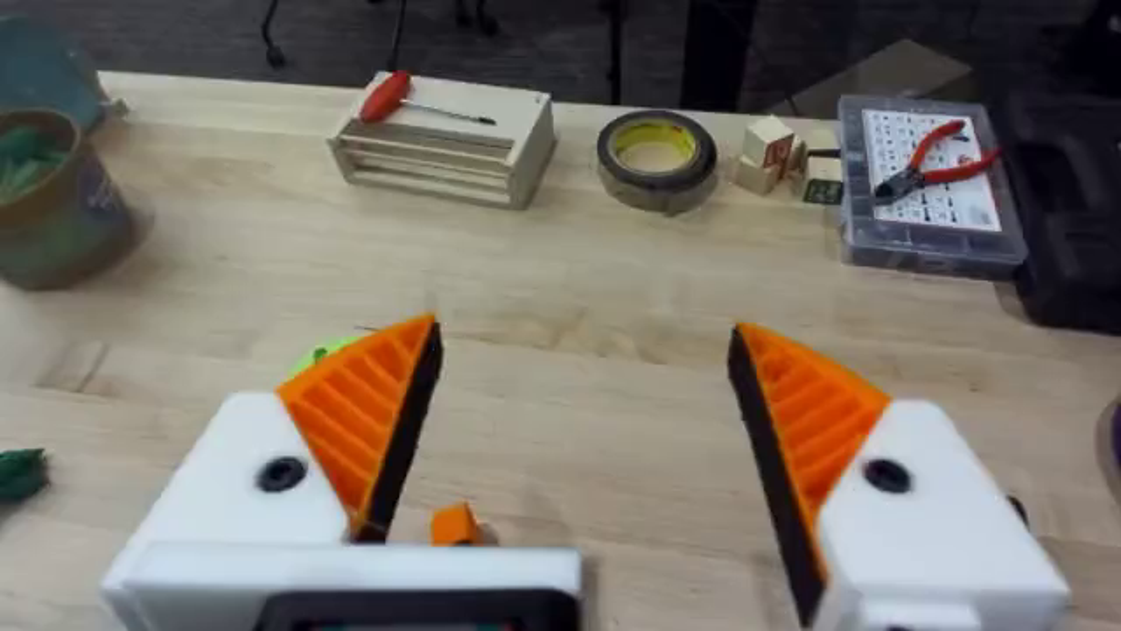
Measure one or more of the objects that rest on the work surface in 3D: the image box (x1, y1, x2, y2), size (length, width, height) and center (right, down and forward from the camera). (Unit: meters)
roll of tape: [597, 110, 718, 214], [0.115, 0.107, 0.027], [0.089, -0.143, 0.600] m

